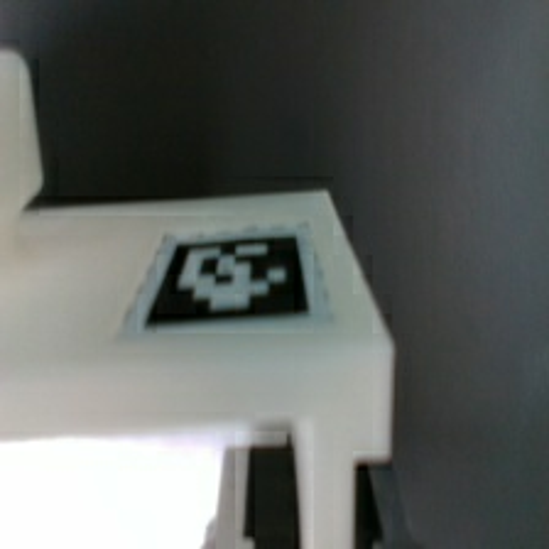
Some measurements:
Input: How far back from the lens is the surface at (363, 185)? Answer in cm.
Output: 12.2 centimeters
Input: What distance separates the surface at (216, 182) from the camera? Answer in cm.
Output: 11.7 centimeters
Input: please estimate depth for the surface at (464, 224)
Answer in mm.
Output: 128 millimeters
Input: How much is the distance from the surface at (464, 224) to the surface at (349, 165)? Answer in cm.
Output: 4.1 centimeters
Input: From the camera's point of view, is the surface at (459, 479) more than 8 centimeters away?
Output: yes
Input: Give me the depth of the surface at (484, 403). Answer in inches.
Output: 5.5 inches
